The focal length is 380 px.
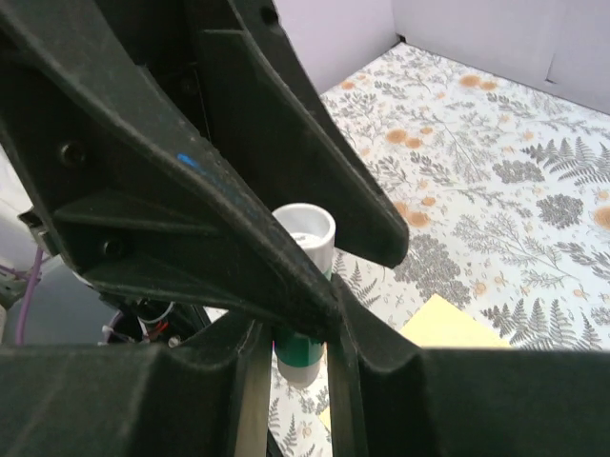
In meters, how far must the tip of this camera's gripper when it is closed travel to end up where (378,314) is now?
0.383

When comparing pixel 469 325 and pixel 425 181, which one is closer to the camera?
pixel 469 325

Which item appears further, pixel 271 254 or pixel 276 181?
pixel 276 181

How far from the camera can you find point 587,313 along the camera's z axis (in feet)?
1.430

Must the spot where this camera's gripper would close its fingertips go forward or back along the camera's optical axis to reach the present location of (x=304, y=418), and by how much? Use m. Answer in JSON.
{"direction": "forward", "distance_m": 0.305}

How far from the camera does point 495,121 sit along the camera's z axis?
2.163 ft

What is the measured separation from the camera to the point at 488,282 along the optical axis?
0.491 meters

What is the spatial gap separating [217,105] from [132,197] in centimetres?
3.9

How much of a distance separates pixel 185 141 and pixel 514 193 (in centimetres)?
58.9

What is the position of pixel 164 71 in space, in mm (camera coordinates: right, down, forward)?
(-42, -48, 110)

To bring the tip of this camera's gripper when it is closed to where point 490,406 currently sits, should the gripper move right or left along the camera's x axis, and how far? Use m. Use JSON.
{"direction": "right", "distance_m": 0.017}

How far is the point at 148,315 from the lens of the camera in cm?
58.4

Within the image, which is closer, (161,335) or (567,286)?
(567,286)

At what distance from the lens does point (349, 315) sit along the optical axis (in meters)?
0.100

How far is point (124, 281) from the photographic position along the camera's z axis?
0.106 m

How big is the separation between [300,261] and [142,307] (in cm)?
55.9

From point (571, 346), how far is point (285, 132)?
1.533 ft

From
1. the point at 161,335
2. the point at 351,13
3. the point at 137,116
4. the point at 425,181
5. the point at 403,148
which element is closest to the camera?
the point at 137,116

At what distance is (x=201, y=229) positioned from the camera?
0.300ft

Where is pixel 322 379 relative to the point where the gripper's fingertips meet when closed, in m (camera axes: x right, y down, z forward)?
(0.023, 0.168, 0.327)

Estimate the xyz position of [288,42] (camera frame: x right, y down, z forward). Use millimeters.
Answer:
(-5, -57, 111)

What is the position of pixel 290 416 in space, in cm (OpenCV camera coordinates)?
(-1.9, 22.7, 46.0)

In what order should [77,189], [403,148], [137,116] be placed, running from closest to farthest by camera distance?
[137,116] < [77,189] < [403,148]

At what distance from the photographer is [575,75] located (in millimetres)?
632

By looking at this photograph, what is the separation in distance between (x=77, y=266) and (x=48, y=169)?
0.028 meters

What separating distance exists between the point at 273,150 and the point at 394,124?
0.670 m

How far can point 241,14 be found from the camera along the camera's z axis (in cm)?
10.2
